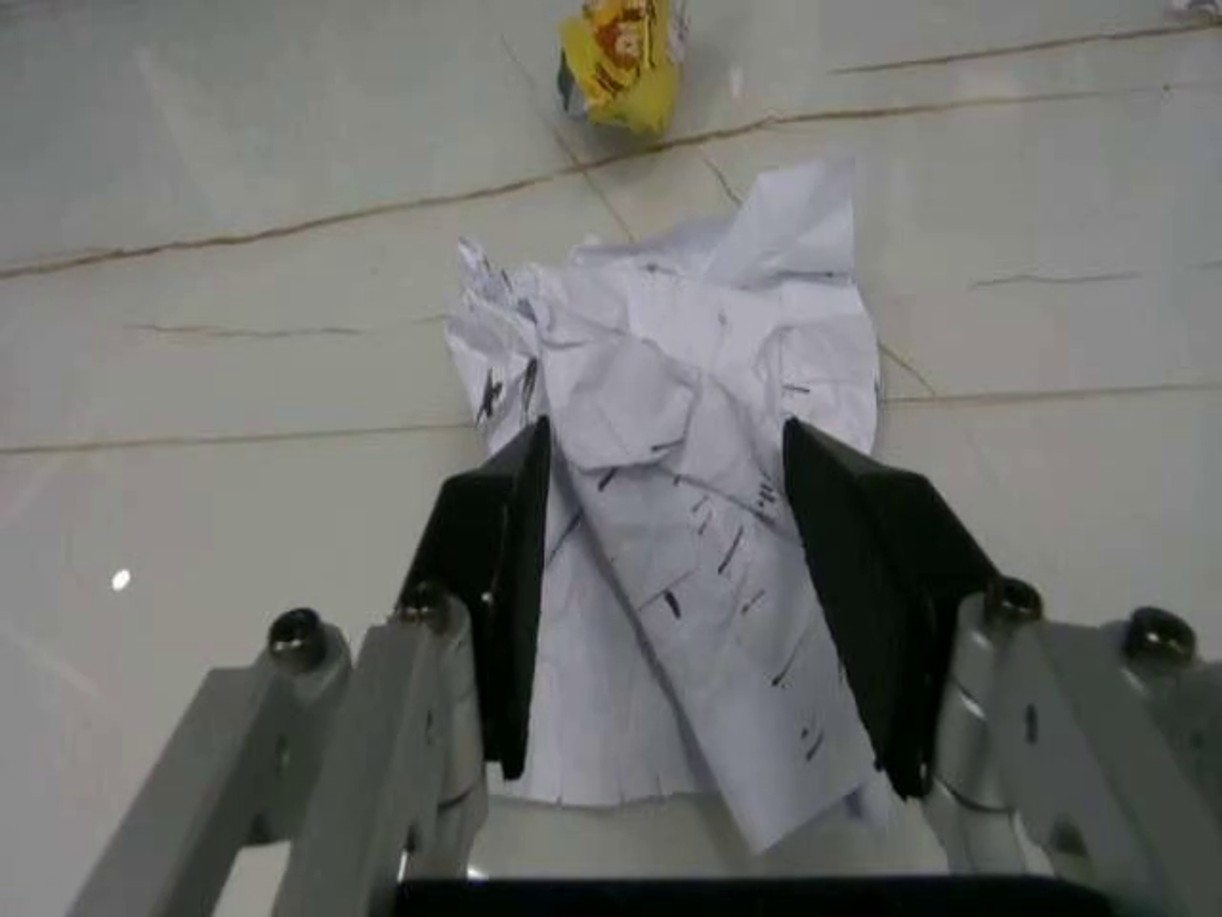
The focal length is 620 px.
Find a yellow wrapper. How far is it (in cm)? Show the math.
Location: (617, 48)
Endpoints: (568, 66), (676, 66)
Apparent size = 676 - 568 = 108 px
Physical size: about 4.5 cm
Depth = focal length * physical size / apparent size = 620 * 4.5 / 108 = 25.8 cm
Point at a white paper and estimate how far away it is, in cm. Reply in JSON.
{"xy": [739, 295], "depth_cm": 17.8}
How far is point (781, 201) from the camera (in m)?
0.181
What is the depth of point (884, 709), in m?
0.095
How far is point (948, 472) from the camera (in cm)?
15.6
